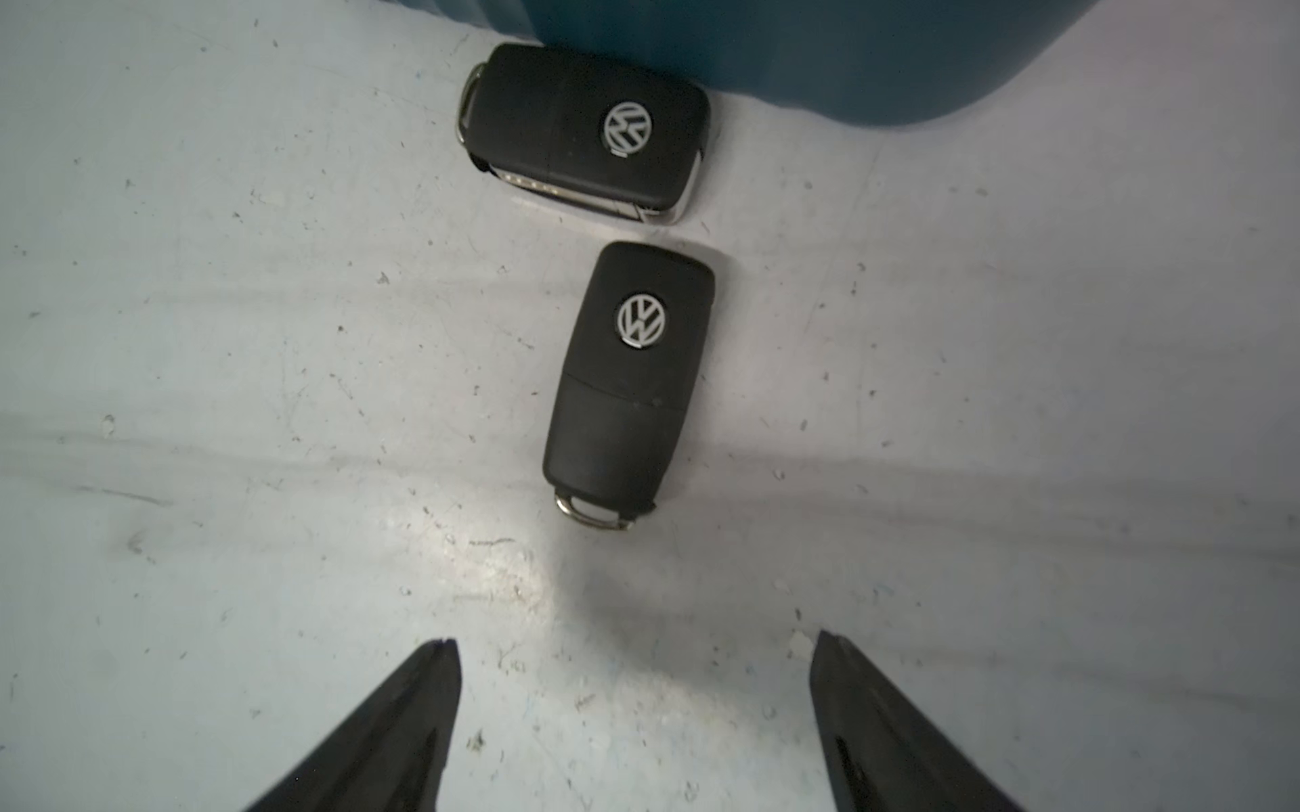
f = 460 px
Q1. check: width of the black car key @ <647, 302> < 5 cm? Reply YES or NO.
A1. YES

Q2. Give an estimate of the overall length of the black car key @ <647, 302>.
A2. Roughly 7.1 cm

